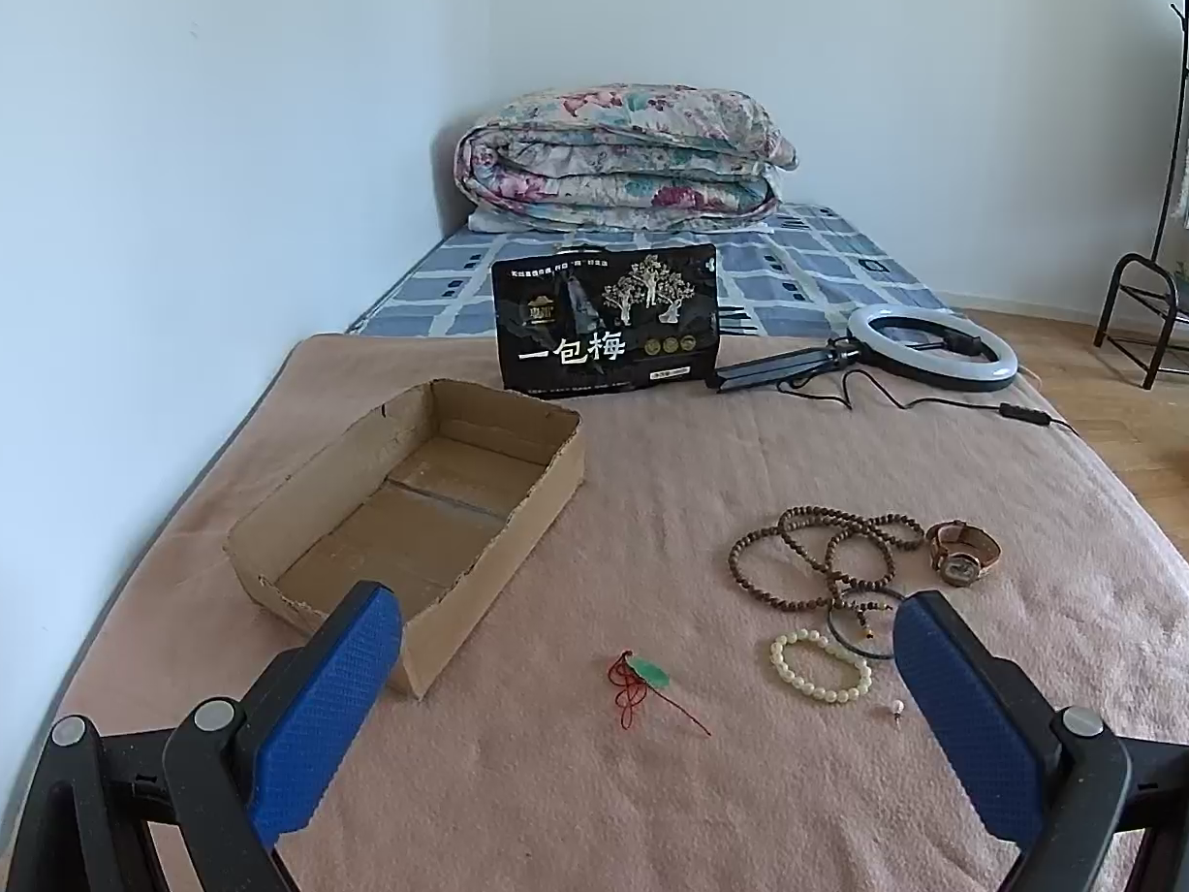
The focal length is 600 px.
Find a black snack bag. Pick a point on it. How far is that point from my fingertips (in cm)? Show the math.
Where the fingertips would meet: at (639, 576), depth ≈ 13.1 cm
Black snack bag: at (587, 318), depth ≈ 60.4 cm
Ahead = object depth − fingertip depth = 60.4 − 13.1 = 47.3 cm
Right of the fingertips ≈ -5.4 cm
Down from the fingertips ≈ -13.9 cm
Total distance = √(ahead² + right² + down²) = √(47.3² + (-5.4)² + (-13.9)²) = 49.6 cm
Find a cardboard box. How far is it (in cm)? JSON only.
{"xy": [436, 493], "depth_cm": 47.5}
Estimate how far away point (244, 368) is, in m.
0.575
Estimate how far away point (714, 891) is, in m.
0.227
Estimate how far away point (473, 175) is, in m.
1.172
